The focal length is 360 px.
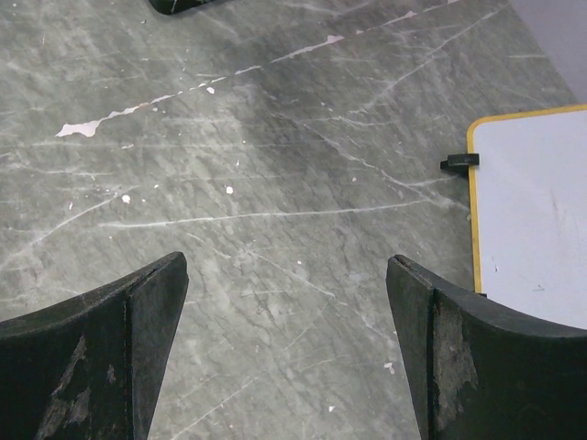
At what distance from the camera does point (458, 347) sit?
8.7 cm

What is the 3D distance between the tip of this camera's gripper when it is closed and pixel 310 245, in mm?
207

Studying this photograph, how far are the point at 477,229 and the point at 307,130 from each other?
20.4 cm

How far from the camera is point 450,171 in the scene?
0.41 meters

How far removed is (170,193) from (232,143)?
0.08 metres

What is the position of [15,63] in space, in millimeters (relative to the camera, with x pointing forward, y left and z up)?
(341, 273, 147)

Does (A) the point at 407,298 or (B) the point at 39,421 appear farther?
(A) the point at 407,298

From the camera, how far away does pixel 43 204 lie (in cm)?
31.4

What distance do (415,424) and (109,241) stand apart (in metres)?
0.33

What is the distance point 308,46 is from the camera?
1.366 ft

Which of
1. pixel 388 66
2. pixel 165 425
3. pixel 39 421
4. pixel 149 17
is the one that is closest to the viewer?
pixel 39 421

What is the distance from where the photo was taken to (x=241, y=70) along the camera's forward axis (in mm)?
390

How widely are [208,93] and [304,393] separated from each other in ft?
1.01

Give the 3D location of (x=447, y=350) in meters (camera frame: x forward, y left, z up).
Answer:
(0.093, -0.038, -0.034)

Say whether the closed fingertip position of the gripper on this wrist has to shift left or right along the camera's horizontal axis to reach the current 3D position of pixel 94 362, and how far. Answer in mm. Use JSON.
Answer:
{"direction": "left", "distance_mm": 42}

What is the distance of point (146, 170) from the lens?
0.34 metres

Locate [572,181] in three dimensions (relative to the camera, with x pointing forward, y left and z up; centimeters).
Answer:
(34.6, -26.4, 3.4)

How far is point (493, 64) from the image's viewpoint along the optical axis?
1.543 ft

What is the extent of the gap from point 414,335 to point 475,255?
283 mm

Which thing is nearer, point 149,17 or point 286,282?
point 286,282

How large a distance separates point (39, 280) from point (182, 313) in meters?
0.12

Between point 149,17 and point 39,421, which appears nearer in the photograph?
point 39,421

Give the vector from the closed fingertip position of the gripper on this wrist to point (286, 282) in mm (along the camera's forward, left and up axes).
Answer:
(191, 10, -45)

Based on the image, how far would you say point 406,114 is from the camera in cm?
42.0

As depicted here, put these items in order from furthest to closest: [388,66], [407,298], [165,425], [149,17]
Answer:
[388,66], [149,17], [165,425], [407,298]

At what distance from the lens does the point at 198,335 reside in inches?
12.33

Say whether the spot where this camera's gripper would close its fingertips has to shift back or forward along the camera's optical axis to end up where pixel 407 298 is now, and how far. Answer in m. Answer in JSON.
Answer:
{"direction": "back", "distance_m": 0.026}
